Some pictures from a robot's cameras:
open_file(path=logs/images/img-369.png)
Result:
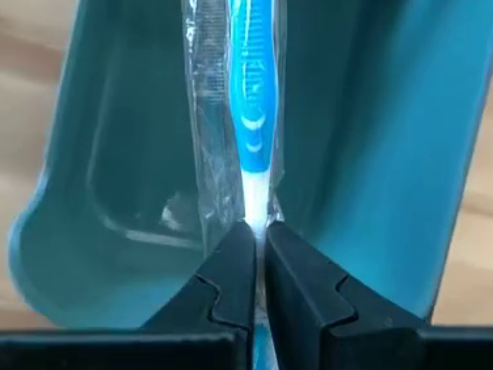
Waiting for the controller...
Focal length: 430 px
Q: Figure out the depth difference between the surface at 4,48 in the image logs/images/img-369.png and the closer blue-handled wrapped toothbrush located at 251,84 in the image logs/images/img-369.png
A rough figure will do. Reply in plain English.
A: Around 7 centimetres, I think.
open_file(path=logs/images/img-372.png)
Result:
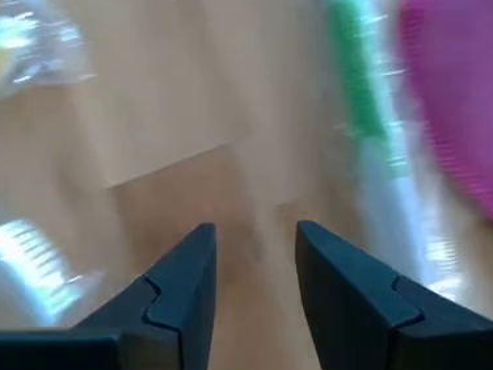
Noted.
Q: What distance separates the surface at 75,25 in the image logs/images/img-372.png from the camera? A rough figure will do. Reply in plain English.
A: Depth: 12 centimetres.
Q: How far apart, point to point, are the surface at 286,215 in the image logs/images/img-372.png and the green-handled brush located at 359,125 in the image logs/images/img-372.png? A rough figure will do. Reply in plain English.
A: The distance is about 3 centimetres.
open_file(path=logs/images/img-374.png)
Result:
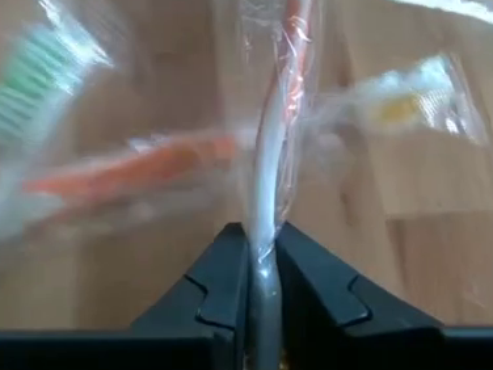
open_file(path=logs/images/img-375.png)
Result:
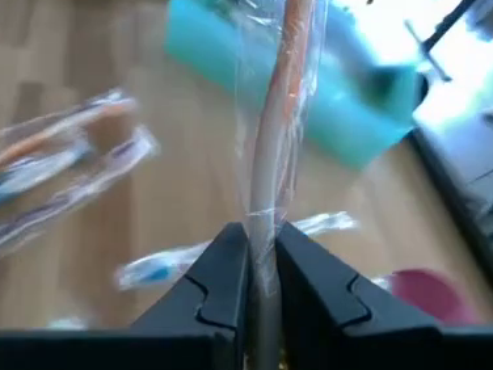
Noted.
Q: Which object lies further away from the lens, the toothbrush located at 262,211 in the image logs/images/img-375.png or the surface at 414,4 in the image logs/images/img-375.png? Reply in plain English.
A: It would be the surface at 414,4 in the image logs/images/img-375.png.
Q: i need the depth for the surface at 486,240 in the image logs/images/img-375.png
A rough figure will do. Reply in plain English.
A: 42 centimetres.
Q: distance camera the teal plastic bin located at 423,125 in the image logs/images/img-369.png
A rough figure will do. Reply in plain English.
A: 18 centimetres.
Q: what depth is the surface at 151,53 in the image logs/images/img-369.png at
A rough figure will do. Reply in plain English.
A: About 19 centimetres from the camera.
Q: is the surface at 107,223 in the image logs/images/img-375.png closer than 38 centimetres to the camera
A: yes
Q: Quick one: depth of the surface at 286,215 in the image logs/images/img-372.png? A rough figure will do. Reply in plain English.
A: It's roughly 12 centimetres from the lens.
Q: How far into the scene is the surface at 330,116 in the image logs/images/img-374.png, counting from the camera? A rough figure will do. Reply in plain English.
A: Its depth is about 13 centimetres.
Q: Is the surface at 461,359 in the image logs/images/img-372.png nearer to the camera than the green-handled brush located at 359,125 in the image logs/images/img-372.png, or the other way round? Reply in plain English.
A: The surface at 461,359 in the image logs/images/img-372.png is in front.
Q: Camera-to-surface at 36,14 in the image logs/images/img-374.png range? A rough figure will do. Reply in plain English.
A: Roughly 13 centimetres from the viewpoint.
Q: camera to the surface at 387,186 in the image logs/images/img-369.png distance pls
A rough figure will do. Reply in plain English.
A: Roughly 18 centimetres from the viewpoint.
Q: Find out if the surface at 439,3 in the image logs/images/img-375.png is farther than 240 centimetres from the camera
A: yes
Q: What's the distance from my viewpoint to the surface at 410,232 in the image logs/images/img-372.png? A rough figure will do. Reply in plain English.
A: Approximately 12 centimetres.
